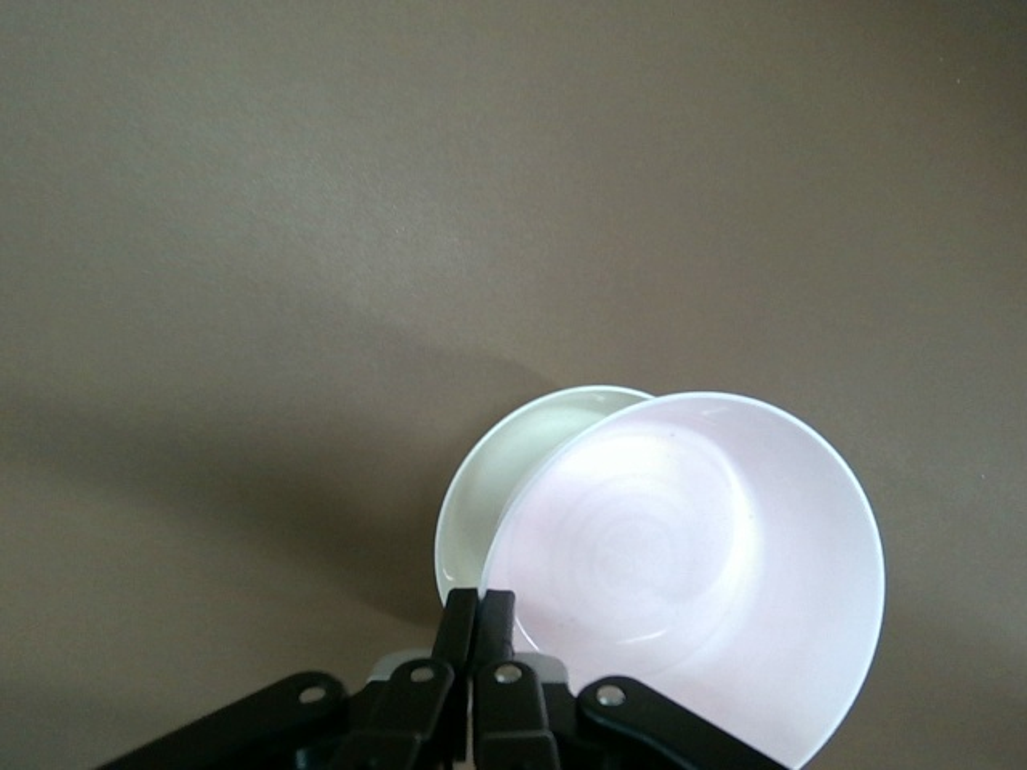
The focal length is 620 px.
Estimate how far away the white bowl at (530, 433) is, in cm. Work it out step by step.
Physical size: about 9.8 cm
Edge pixels: (435, 560), (595, 385)
Size in pixels = sqrt((595 - 435)^2 + (560 - 385)^2) = 237 px
Depth = focal length * physical size / size in pixels = 620 * 9.8 / 237 = 25.6 cm
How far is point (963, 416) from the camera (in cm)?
31.8
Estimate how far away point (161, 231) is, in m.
0.23
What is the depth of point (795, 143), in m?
0.28
